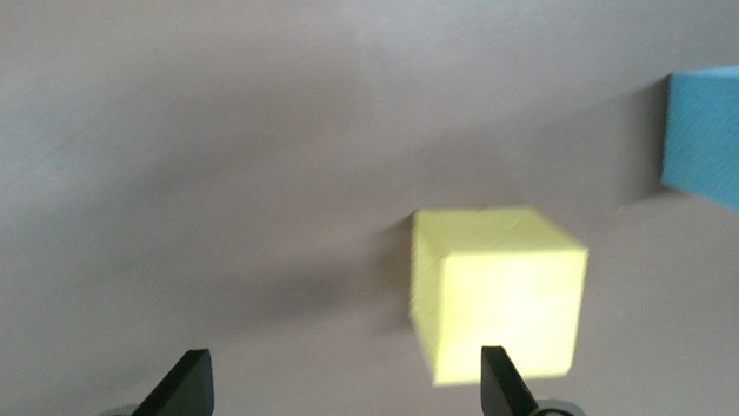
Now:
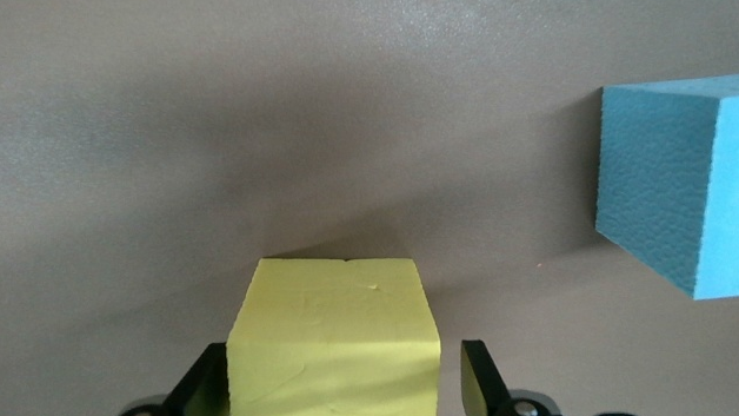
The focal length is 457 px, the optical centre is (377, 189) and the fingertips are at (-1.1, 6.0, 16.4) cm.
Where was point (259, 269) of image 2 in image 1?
[422, 215]
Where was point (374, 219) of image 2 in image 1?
[497, 179]
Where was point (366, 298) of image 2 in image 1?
[517, 229]
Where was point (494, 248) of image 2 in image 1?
[586, 198]
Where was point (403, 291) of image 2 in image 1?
[538, 225]
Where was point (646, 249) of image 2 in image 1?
[711, 190]
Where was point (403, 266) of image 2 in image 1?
[527, 210]
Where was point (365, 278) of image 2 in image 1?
[506, 218]
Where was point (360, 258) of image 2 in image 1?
[491, 206]
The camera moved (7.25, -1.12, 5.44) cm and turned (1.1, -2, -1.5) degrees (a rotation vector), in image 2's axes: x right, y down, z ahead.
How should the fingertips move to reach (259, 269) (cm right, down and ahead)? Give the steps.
Match in image 1: (422, 215)
Lens distortion: small
Without the rotation = (422, 215) rotated by (-1.1, 2, 1.5) degrees = (437, 225)
Parallax in x = 437 - 259 = 178 px
Pixels from centre = 437 - 377 = 60 px
Depth = (focal length * move right - pixels from centre * move ahead) / parallax = (457 * 7.25 - 60 * 5.44) / 178 = (3313.25 - 326.4) / 178 = 2986.85 / 178 = 16.8 cm
Right of the camera = (x - centre x) * depth / focal length = (259 - 377) * 16.8 / 457 = -4.3 cm
Down from the camera = (y - centre y) * depth / focal length = (269 - 189) * 16.8 / 457 = 2.9 cm
From the fingertips = (right, down, depth) - fingertips = (-4.3, 2.9, 16.8) - (-1.1, 6.0, 16.4) = (-3.2, -3.1, 0.4) cm
Would the fingertips close on that exact spot? no
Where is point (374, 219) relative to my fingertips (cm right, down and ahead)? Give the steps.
Match in image 1: (497, 179)
Lens distortion: small
Without the rotation = (497, 179) rotated by (-1.1, 2, 1.5) degrees = (514, 191)
Parallax in x = 514 - 374 = 140 px
Pixels from centre = 514 - 377 = 137 px
Depth = (focal length * move right - pixels from centre * move ahead) / parallax = (457 * 7.25 - 137 * 5.44) / 140 = (3313.25 - 745.28) / 140 = 2567.97 / 140 = 18.3 cm
Right of the camera = (x - centre x) * depth / focal length = (374 - 377) * 18.3 / 457 = -0.1 cm
Down from the camera = (y - centre y) * depth / focal length = (219 - 189) * 18.3 / 457 = 1.2 cm
From the fingertips = (right, down, depth) - fingertips = (-0.1, 1.2, 18.3) - (-1.1, 6.0, 16.4) = (1.0, -4.8, 1.9) cm
Would the fingertips close on that exact spot? no
